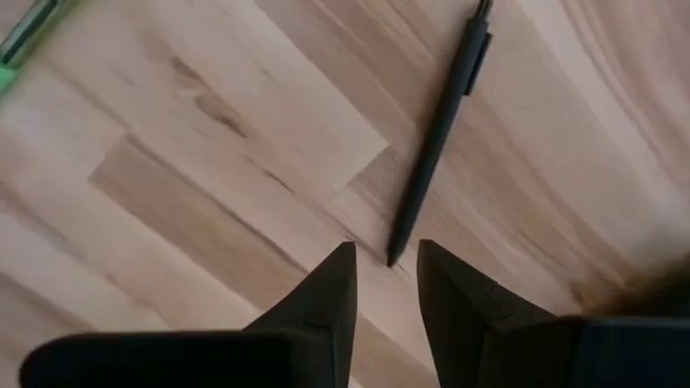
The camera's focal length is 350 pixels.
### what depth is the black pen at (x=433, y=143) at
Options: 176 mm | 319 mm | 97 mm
176 mm

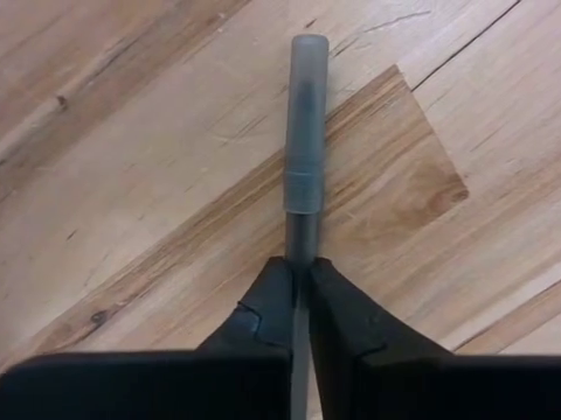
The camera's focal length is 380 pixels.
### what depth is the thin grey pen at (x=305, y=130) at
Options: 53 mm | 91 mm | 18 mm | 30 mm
91 mm

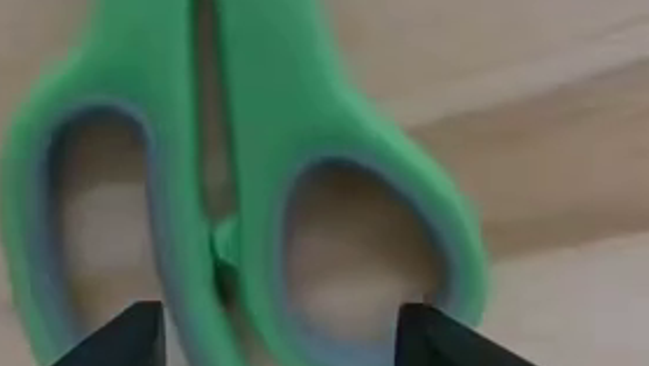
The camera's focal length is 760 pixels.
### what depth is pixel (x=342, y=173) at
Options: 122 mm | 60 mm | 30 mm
122 mm

